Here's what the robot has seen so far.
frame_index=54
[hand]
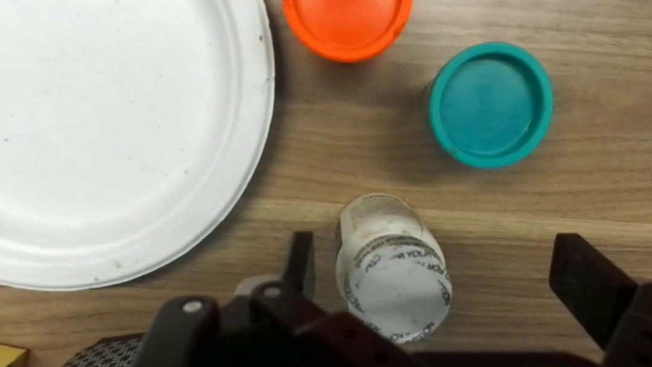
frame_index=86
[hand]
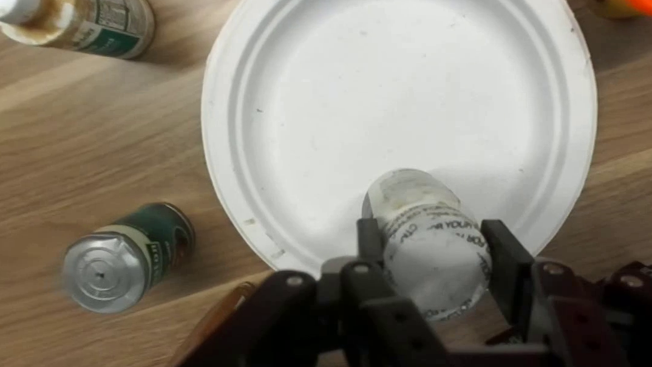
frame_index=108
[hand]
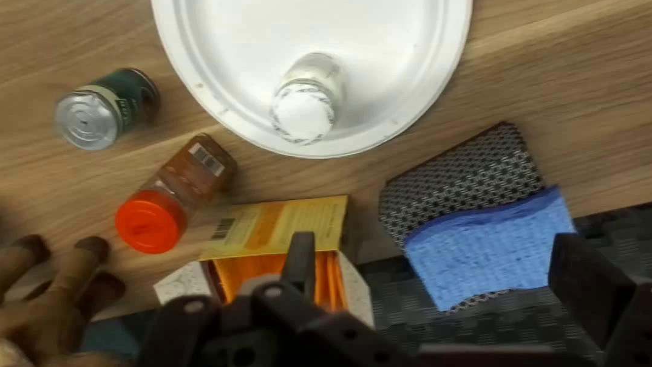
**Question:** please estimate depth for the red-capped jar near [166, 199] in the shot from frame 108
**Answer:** 12.0 inches

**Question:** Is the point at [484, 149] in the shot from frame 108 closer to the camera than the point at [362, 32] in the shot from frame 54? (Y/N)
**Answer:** N

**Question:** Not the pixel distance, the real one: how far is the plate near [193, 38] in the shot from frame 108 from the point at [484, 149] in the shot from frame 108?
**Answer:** 8.9 inches

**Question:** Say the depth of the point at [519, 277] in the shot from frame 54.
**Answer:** 9.8 inches

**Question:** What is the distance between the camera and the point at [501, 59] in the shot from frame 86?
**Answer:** 9.8 inches

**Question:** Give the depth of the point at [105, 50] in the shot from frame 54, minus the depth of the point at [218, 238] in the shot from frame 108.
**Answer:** -5.4 inches

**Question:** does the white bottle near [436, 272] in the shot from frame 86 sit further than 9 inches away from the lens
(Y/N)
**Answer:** N

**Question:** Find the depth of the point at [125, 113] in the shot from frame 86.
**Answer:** 11.2 inches

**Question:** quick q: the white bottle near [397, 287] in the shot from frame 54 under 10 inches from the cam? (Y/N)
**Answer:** Y

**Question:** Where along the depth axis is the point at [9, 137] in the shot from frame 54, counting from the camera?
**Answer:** 9.4 inches

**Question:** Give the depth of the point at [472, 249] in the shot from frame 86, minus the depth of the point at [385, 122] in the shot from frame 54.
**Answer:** -3.4 inches

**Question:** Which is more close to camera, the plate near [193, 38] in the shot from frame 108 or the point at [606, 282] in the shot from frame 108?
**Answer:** the point at [606, 282] in the shot from frame 108

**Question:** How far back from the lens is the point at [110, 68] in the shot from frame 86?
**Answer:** 11.0 inches

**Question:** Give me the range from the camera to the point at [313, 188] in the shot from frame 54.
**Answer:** 9.5 inches

